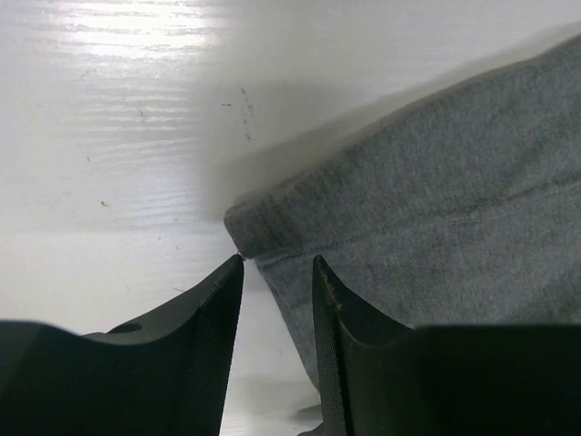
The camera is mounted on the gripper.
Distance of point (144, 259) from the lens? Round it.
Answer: 17 centimetres
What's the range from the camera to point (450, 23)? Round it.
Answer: 13 centimetres
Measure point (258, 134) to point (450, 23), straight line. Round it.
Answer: 8 centimetres
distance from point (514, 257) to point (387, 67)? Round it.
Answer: 12 centimetres
